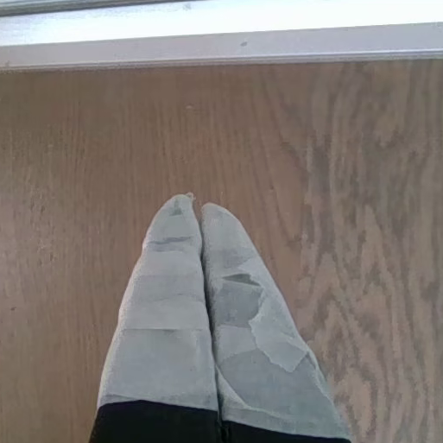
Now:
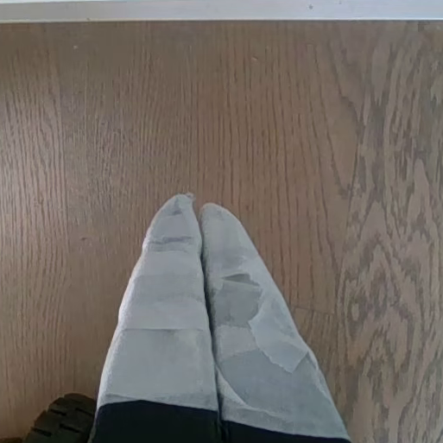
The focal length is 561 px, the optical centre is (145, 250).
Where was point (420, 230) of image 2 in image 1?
[375, 282]
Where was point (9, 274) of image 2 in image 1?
out of view
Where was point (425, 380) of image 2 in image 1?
out of view
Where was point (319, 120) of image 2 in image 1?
[260, 168]
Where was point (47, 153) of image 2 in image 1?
out of view
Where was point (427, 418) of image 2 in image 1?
out of view
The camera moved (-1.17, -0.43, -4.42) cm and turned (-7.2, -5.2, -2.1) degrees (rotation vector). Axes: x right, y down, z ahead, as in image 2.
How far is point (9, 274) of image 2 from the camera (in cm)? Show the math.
Same point in image 1: out of view, so can't triangulate
Depth by eye ≈ 60.9 cm
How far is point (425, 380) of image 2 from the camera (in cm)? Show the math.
Same point in image 1: out of view, so can't triangulate
Depth by eye ≈ 42.4 cm
